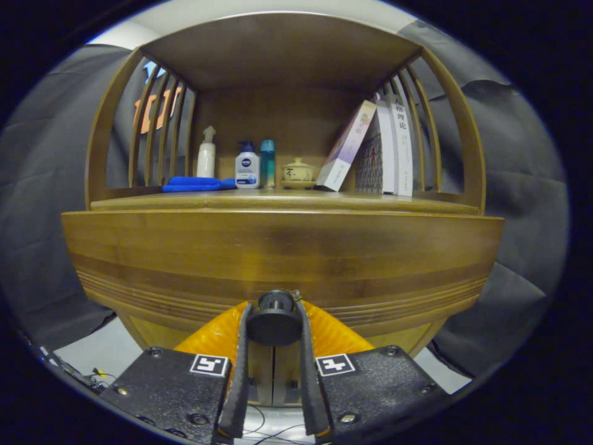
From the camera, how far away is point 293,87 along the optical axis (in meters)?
0.443

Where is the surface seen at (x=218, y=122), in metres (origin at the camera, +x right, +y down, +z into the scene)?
(-0.209, -0.327, 0.459)

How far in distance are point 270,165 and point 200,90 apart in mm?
369

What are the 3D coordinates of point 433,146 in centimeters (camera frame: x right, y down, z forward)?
(24.2, -15.0, 25.6)

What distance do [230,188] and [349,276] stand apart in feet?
1.157

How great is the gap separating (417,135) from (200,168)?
1.636 ft

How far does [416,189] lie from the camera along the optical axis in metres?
0.336

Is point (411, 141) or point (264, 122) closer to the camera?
point (411, 141)

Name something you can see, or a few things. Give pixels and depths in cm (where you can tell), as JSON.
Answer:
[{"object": "round dark drawer knob", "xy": [273, 325]}, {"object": "white pump bottle", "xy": [206, 154], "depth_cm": 43.4}, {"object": "small lidded ceramic pot", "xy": [297, 172], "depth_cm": 42.7}, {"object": "teal canister", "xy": [267, 161], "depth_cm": 46.4}, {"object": "folded blue cloth", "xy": [196, 183], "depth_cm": 36.1}]

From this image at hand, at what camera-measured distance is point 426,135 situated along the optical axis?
292mm

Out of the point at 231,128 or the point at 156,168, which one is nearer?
the point at 156,168

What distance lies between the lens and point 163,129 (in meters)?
0.319

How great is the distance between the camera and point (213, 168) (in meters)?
0.455

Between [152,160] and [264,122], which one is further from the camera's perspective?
[264,122]

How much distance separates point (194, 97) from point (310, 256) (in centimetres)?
59.7

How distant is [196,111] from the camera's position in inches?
17.27

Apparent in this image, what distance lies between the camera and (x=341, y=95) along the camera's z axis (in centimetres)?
45.4

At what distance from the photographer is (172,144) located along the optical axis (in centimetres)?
37.2
